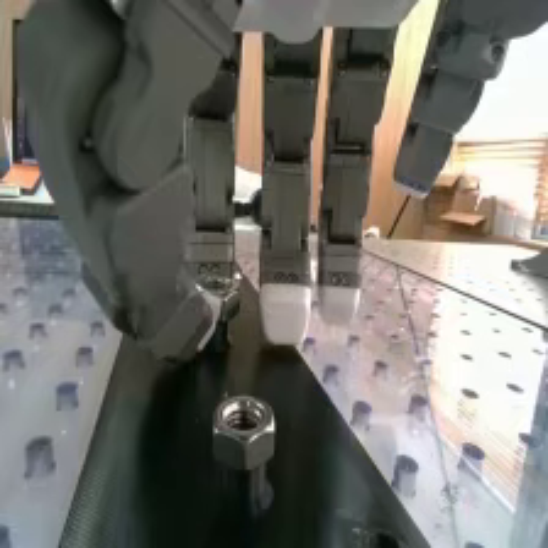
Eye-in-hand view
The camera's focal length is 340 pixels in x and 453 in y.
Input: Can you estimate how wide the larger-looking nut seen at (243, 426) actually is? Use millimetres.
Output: 12 mm.
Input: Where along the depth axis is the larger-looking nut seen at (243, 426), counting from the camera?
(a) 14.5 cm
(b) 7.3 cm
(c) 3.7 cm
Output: b
